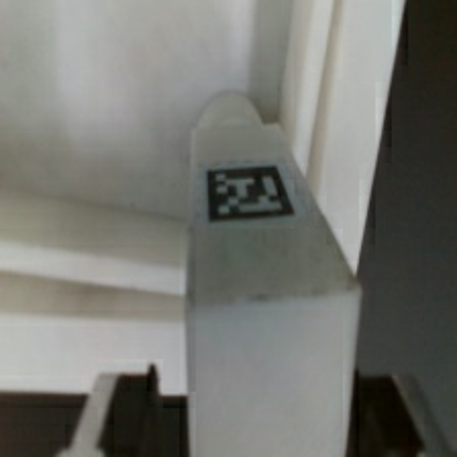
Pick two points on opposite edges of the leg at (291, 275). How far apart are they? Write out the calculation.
Physical size: about 2.9 cm
Edge pixels: (188, 275), (351, 275)
Size in pixels = 351 - 188 = 163 px
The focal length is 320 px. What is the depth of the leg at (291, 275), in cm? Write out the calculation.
Depth = focal length * physical size / size in pixels = 320 * 2.9 / 163 = 5.7 cm
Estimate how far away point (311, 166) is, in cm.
11.6
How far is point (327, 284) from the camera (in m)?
0.06
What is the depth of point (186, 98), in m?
0.13
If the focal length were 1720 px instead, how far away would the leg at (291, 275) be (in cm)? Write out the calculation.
Depth = focal length * physical size / size in pixels = 1720 * 2.9 / 163 = 30.6 cm
